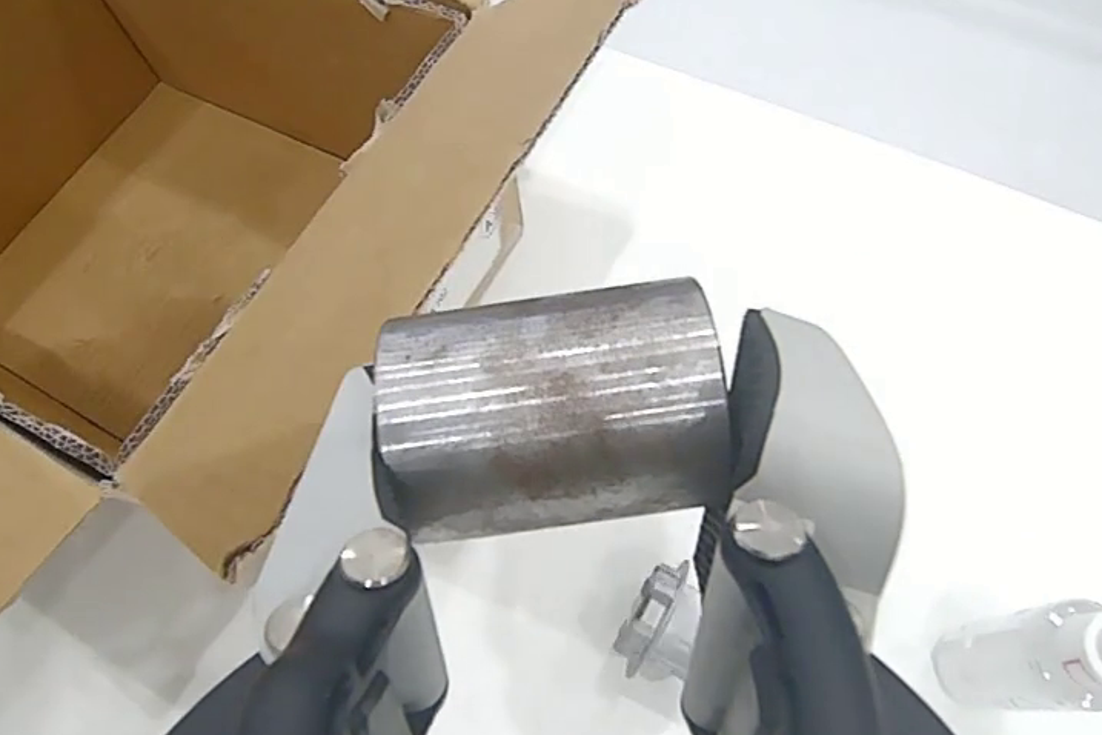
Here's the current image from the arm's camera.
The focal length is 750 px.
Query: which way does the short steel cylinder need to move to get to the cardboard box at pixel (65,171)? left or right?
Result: left
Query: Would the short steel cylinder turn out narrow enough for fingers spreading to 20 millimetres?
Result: no
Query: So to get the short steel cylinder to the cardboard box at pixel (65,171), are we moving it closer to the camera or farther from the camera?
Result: farther
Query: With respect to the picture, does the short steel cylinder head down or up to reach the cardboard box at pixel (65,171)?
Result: up
